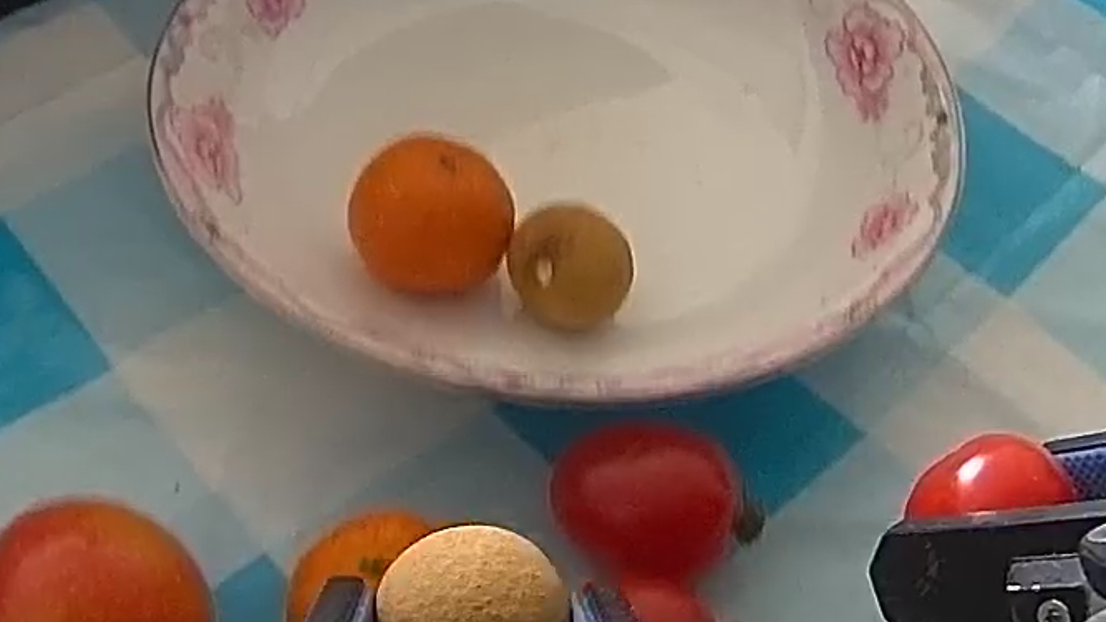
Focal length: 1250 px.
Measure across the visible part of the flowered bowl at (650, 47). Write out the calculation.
True span: about 17.8 cm
Edge pixels: (152, 86), (960, 169)
Span in pixels = sqrt((960 - 152)^2 + (169 - 86)^2) = 812 px
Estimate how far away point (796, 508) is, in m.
0.244
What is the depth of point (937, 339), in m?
0.272
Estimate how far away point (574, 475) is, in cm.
22.2
